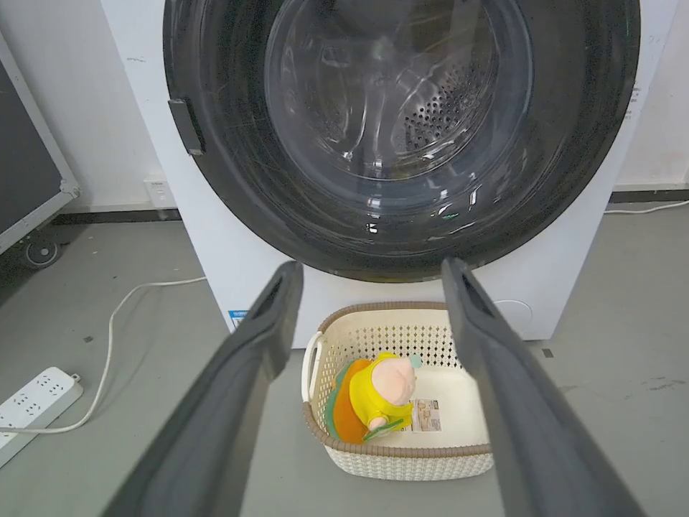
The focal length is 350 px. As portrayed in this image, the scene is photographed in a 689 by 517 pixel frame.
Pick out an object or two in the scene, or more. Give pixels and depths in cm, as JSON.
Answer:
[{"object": "cream perforated basket", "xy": [327, 345], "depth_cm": 57.8}, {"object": "white washing machine", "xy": [557, 273], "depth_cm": 53.5}]

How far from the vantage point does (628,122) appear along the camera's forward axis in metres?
0.381

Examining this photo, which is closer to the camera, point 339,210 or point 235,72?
point 235,72

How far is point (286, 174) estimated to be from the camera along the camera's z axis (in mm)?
459

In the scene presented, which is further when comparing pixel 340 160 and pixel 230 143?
pixel 340 160

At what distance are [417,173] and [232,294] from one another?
1.182ft

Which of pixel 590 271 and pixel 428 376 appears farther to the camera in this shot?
pixel 590 271

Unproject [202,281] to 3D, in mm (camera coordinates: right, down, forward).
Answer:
(-363, 59, 935)

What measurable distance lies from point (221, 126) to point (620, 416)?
0.749m

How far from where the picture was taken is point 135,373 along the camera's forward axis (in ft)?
2.419

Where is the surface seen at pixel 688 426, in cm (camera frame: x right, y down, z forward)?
(56.8, 28.2, 50.7)

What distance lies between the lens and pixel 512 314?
593mm

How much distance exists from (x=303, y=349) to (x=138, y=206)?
0.832 meters

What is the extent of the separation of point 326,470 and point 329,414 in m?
0.088

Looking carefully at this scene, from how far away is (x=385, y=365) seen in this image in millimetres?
513

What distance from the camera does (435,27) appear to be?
380 millimetres

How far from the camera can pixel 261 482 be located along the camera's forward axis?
54.4 cm

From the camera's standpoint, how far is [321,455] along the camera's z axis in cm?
56.0
